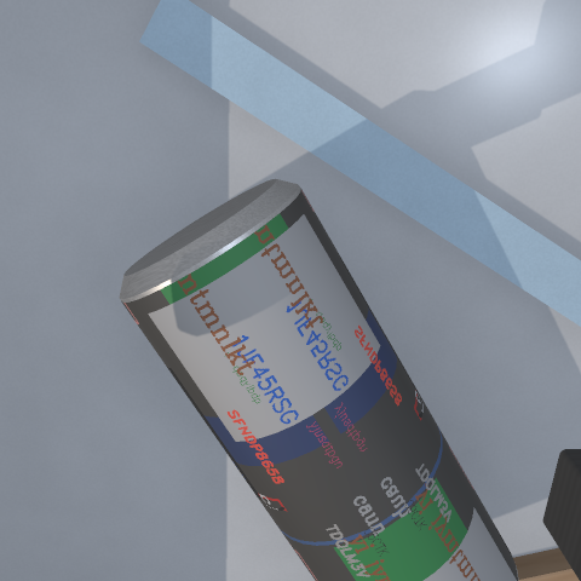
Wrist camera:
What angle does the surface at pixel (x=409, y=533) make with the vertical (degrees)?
Approximately 72 degrees
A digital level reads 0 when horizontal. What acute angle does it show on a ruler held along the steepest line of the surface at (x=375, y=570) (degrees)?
Approximately 7 degrees
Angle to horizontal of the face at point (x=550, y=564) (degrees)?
Approximately 90 degrees
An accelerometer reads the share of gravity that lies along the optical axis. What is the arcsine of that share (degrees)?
Approximately 73 degrees
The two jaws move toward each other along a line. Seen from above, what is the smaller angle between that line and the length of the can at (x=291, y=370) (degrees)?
Approximately 59 degrees
